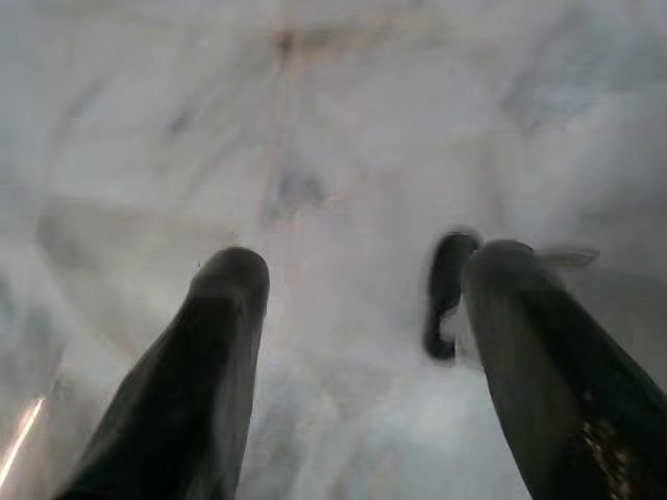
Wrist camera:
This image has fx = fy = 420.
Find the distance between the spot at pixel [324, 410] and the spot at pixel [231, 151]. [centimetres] 41.3
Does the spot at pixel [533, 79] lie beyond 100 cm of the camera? no
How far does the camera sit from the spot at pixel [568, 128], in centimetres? 60.3
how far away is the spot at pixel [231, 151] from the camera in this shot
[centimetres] 63.3
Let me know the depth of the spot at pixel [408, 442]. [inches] 23.9
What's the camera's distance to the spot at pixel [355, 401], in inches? 24.3
